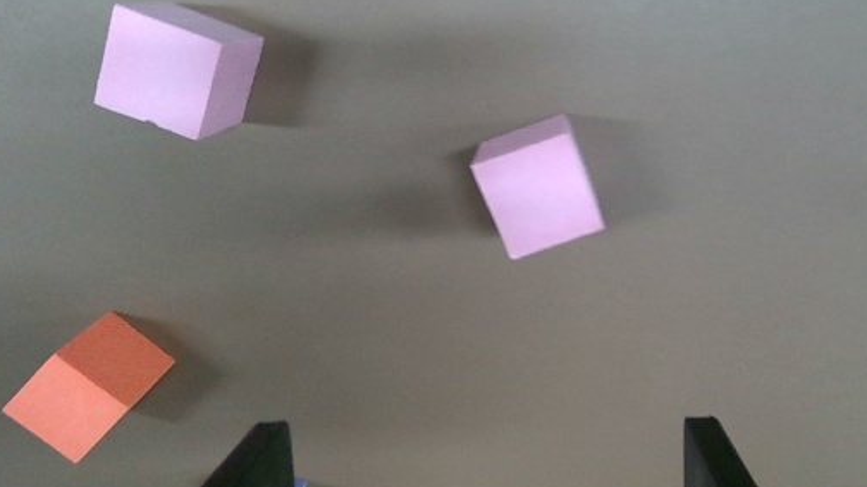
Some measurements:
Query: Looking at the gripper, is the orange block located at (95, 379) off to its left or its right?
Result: Confirmed: left.
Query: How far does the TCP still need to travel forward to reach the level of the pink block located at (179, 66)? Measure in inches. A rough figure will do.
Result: Roughly 9 inches.
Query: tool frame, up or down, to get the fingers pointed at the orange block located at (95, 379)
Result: You'd move down.
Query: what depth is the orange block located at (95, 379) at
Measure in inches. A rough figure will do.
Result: That's 17 inches.
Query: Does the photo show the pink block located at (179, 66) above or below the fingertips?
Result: In the photo, the pink block located at (179, 66) is above the fingertips.
